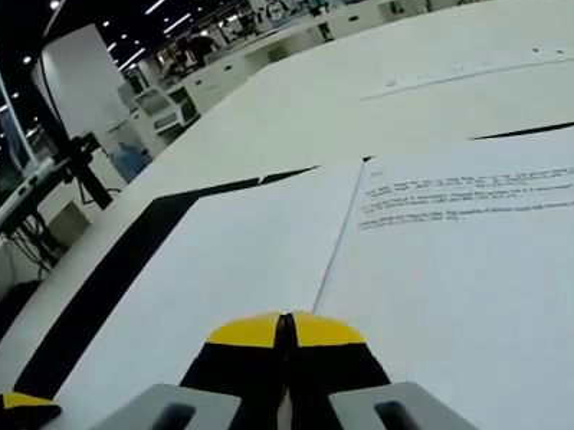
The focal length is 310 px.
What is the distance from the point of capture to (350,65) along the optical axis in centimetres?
48.8

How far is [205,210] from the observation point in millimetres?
284

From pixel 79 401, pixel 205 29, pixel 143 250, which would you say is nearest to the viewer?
pixel 79 401

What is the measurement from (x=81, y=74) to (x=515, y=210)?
4986 mm

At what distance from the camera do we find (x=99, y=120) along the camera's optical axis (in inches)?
145.90

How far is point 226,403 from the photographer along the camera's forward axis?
0.195ft

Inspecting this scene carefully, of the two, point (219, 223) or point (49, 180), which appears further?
point (49, 180)

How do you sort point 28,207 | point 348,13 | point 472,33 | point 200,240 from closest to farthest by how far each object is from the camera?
point 200,240, point 28,207, point 472,33, point 348,13

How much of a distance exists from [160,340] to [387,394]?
153mm

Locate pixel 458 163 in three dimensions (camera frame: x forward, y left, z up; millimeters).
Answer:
(164, -106, 29)

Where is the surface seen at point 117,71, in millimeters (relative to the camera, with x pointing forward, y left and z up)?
(3848, 2684, 2206)

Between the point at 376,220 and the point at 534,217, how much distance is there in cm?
8.7

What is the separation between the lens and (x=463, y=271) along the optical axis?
113 mm

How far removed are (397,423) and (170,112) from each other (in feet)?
10.65

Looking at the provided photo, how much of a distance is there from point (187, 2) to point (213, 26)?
0.82 metres

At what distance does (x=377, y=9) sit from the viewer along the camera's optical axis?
1.66 m

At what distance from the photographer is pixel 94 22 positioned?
11.519 ft

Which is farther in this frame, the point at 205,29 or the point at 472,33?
the point at 205,29

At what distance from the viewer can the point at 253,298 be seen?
163 millimetres

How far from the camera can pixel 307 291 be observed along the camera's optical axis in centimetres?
14.9

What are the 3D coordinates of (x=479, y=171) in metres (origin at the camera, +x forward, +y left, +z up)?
(0.150, -0.112, 0.022)

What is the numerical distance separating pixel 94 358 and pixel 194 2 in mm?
6346

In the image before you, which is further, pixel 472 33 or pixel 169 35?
pixel 169 35
